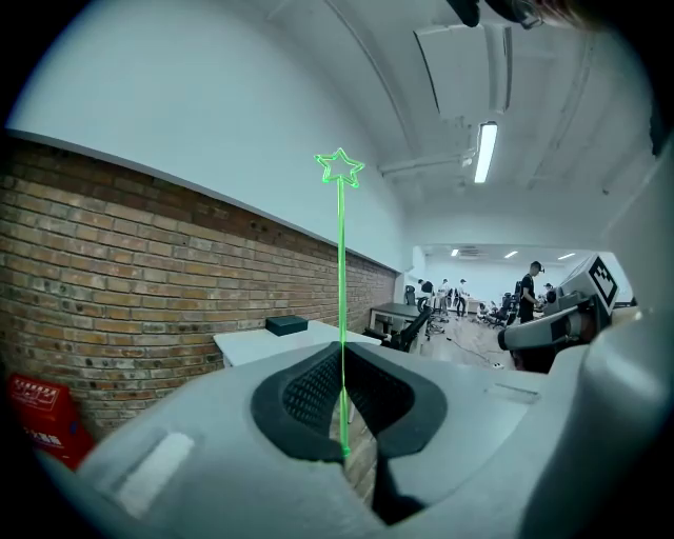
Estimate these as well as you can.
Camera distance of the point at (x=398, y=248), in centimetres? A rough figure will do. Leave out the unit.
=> 300
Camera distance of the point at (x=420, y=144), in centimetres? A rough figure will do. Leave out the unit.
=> 192
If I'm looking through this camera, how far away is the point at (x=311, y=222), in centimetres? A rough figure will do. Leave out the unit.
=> 105
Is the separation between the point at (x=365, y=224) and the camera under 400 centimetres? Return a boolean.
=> true
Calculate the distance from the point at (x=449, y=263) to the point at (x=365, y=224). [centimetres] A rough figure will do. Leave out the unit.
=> 491
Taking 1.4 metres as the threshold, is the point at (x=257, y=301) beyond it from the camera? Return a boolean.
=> false
